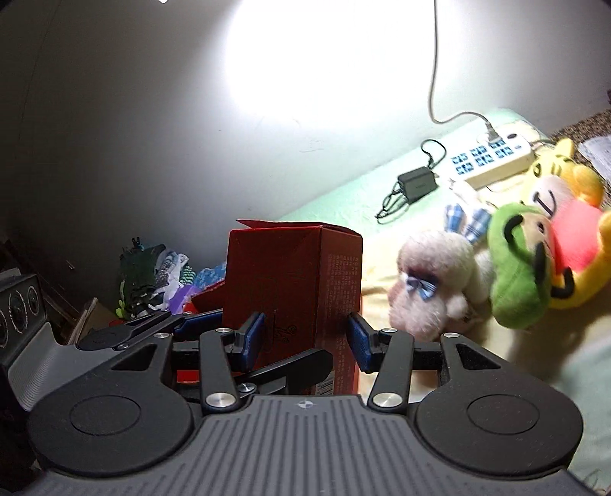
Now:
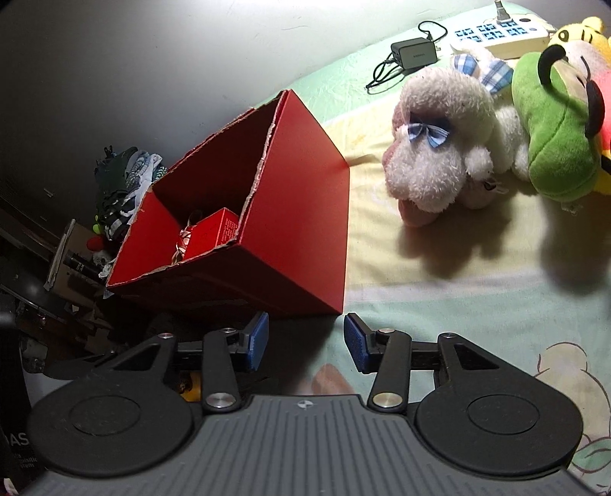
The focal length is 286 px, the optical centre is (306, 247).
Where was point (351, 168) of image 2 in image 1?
[364, 297]
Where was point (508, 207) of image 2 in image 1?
[484, 329]
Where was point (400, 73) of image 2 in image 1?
[405, 202]
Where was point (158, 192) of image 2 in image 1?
[196, 303]
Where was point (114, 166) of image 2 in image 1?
[143, 260]
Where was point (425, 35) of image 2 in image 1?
[427, 159]
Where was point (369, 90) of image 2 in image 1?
[378, 220]
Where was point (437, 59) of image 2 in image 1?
[437, 186]
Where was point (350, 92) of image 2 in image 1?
[363, 219]
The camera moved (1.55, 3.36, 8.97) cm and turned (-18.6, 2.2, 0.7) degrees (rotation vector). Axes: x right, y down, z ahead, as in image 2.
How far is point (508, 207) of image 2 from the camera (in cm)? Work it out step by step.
In image 1: (484, 329)
Lens distortion: too large to triangulate
Depth by eye ~ 19.9 cm
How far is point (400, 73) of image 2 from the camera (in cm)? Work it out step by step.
In image 1: (405, 202)
Lens distortion: too large to triangulate
Depth by eye ~ 37.8 cm
